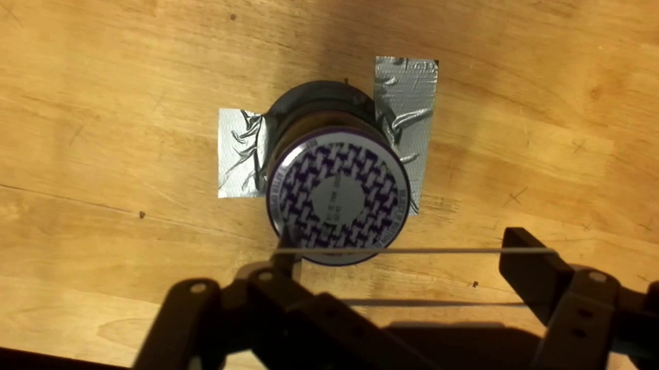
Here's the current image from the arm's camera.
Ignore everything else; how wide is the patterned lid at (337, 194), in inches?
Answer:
2.5 in
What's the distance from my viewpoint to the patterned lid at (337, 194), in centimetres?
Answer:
17.0 cm
